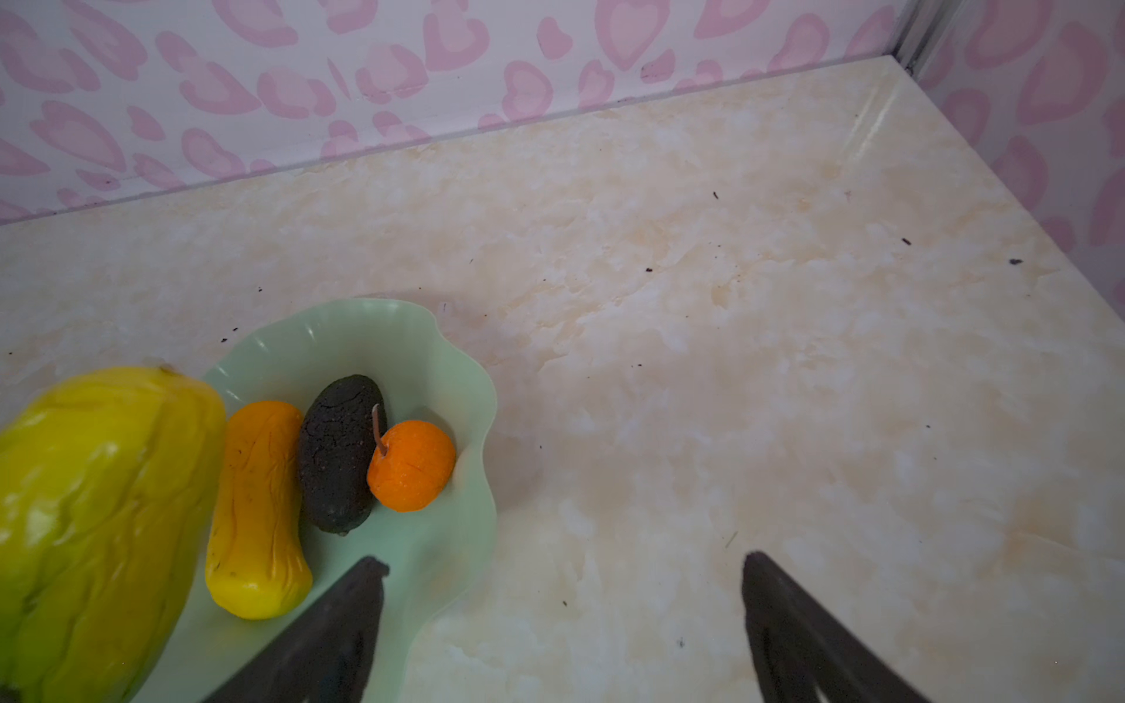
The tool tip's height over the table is 155 millimeters.
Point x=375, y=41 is 80 millimeters above the table.
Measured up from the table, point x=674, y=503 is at 0 millimeters.
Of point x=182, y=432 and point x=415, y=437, point x=415, y=437 is lower.
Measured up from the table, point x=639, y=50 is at 28 millimeters.
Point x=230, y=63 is 87 millimeters above the table.
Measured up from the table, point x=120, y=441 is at 177 millimeters.
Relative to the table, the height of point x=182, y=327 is 0 millimeters.
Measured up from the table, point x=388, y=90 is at 38 millimeters.
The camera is 261 millimeters above the table.
